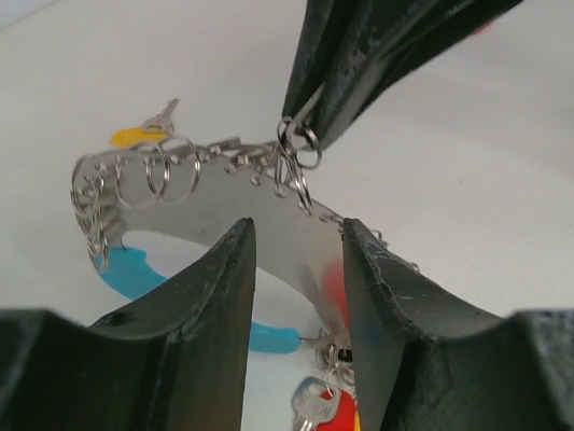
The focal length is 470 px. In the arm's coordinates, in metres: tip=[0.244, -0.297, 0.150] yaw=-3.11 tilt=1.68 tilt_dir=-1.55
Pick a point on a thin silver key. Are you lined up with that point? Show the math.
Thin silver key: pixel (316, 408)
Going straight down, the gripper lands at: (315, 395)
Gap right in the picture ≈ 0.000 m
Gap up in the picture ≈ -0.007 m
Picture right, in the arm's axes = (cos(yaw), sin(yaw)) = (cos(-3.11), sin(-3.11)) = (-1.000, -0.032)
Picture up, in the arm's axes = (-sin(yaw), cos(yaw)) = (0.032, -1.000)
Move = gap right × picture right + gap up × picture up = 0.000 × (-1.000, -0.032) + (-0.007) × (0.032, -1.000) = (0.000, 0.007) m
Goal = tip + move = (0.244, -0.297) + (0.000, 0.007) = (0.244, -0.290) m
Distance to move = √(0.000² + 0.007²) = 0.007 m
Lined up (within 0.02 m)? 0.007 < 0.02, so yes
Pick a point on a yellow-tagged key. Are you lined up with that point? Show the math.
Yellow-tagged key: pixel (157, 128)
Going straight down, the gripper lands at: (315, 395)
Gap right in the picture ≈ -0.132 m
Gap up in the picture ≈ 0.223 m
Picture right, in the arm's axes = (cos(yaw), sin(yaw)) = (cos(-3.11), sin(-3.11)) = (-1.000, -0.032)
Picture up, in the arm's axes = (-sin(yaw), cos(yaw)) = (0.032, -1.000)
Move = gap right × picture right + gap up × picture up = -0.132 × (-1.000, -0.032) + 0.223 × (0.032, -1.000) = (0.139, -0.219) m
Goal = tip + move = (0.244, -0.297) + (0.139, -0.219) = (0.383, -0.516) m
Distance to move = √(0.139² + (-0.219)²) = 0.259 m
Lined up (within 0.02 m)? 0.259 ≥ 0.02, so no
